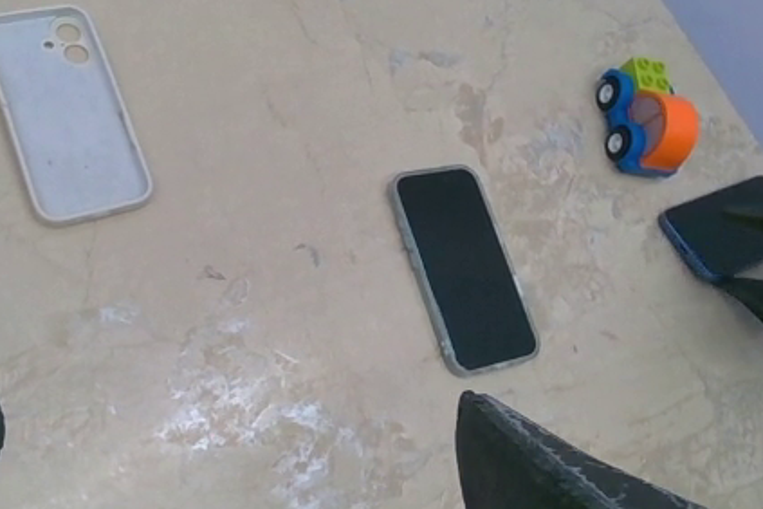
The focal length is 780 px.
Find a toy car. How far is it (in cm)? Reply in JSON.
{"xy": [653, 120], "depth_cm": 61.5}
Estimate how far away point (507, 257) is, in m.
0.56
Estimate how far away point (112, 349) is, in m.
0.46
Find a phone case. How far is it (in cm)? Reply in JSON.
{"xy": [42, 49], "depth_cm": 51.2}
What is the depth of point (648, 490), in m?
0.10
